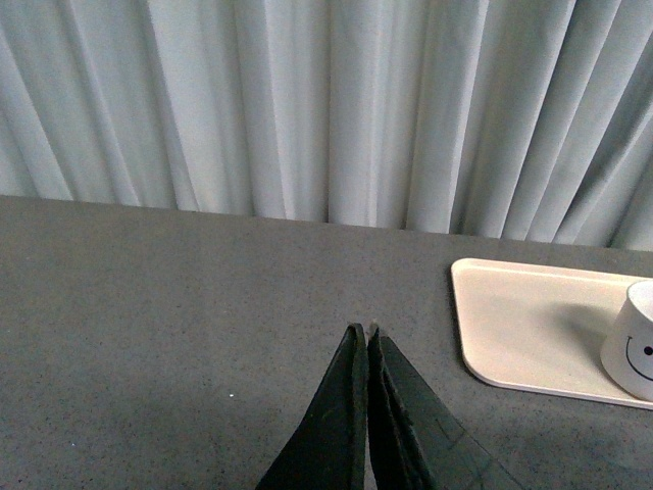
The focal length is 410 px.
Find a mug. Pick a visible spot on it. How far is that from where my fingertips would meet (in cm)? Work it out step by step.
Where the fingertips would meet: pixel (361, 336), depth ≈ 10.2 cm
Mug: pixel (626, 351), depth ≈ 39.0 cm
Ahead = object depth − fingertip depth = 39.0 − 10.2 = 28.8 cm
Right of the fingertips ≈ 28.2 cm
Down from the fingertips ≈ 7.6 cm
Straight-line distance = √(ahead² + right² + down²) = √(28.8² + 28.2² + 7.6²) = 41.0 cm
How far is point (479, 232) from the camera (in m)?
0.677
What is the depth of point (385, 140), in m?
0.628
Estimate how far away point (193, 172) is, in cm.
66.2
